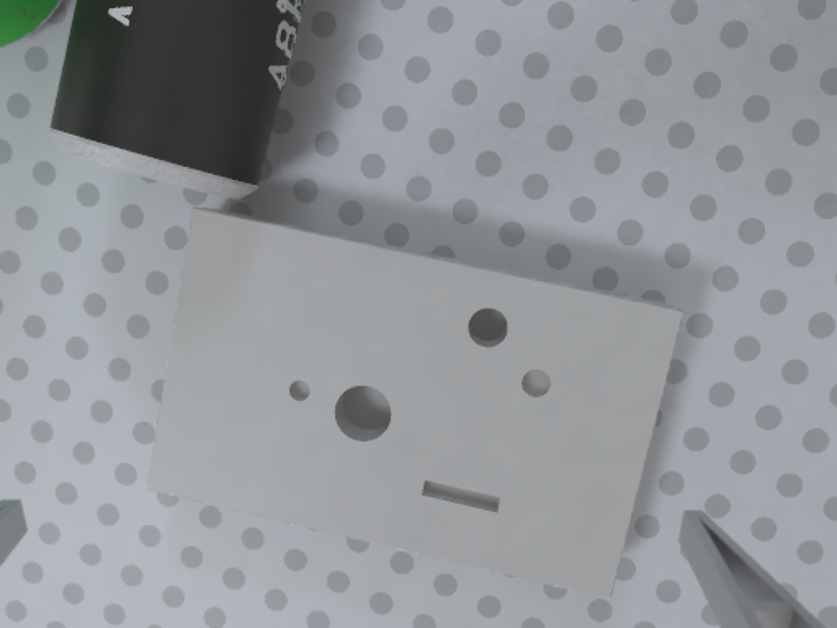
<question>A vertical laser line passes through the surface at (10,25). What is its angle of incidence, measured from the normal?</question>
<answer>90 deg</answer>
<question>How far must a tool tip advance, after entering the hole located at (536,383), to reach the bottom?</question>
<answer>3mm</answer>
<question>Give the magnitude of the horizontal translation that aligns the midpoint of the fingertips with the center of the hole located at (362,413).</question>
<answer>13mm</answer>
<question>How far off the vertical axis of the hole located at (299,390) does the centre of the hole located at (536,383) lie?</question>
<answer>66mm</answer>
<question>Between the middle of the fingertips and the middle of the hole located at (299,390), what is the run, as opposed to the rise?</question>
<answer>30mm</answer>
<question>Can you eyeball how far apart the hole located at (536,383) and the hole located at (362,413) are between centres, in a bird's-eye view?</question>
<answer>49mm</answer>
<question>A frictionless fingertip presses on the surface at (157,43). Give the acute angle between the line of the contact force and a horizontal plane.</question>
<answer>78 deg</answer>
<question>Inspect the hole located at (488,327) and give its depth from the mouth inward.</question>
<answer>11mm</answer>
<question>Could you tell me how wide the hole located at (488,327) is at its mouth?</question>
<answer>11mm</answer>
